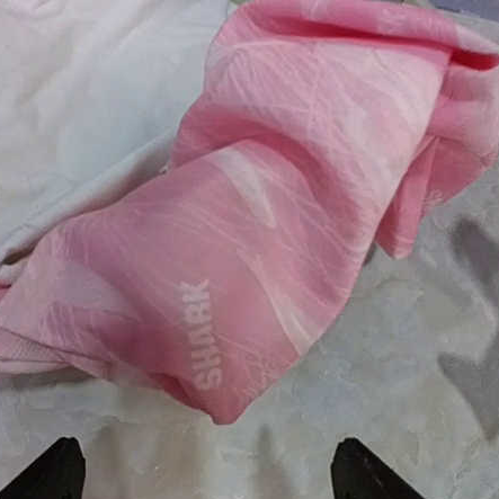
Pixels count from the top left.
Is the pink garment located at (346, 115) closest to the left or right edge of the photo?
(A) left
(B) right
B
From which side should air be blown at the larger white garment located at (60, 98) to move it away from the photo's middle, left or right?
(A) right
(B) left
A
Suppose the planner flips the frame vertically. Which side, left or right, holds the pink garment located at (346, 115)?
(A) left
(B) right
B
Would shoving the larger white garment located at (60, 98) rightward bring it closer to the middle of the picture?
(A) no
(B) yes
B
